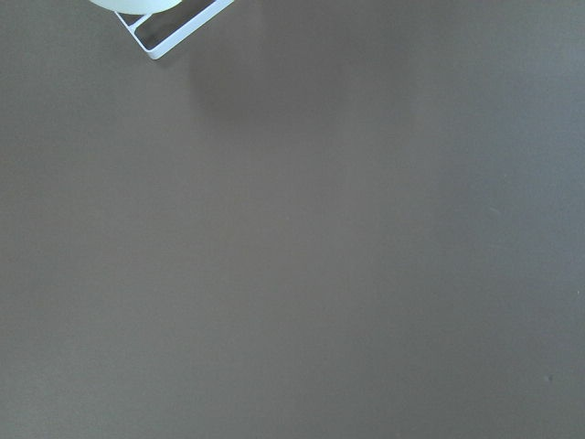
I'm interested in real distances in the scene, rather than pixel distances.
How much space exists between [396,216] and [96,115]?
0.250 meters

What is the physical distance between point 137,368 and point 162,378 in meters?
0.021

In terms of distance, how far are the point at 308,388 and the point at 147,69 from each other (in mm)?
281

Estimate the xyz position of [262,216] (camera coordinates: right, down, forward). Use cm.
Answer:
(-2.4, -0.5, 33.4)

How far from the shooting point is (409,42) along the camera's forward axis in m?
0.340

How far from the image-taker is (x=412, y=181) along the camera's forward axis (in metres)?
0.335

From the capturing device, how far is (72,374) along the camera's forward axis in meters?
0.329

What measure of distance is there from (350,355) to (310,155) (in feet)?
0.521

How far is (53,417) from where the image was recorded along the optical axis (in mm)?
328

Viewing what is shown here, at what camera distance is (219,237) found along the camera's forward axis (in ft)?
1.094

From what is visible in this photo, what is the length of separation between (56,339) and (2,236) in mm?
92

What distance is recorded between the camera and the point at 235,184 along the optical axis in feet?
1.100

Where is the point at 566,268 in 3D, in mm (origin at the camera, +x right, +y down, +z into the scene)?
(215, 36, 333)

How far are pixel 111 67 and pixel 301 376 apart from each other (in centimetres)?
28.6

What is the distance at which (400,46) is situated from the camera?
13.38 inches

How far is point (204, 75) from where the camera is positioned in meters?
0.339

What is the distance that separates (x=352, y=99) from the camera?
0.338 meters

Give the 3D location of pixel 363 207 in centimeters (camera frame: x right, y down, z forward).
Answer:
(5.5, -1.2, 33.5)
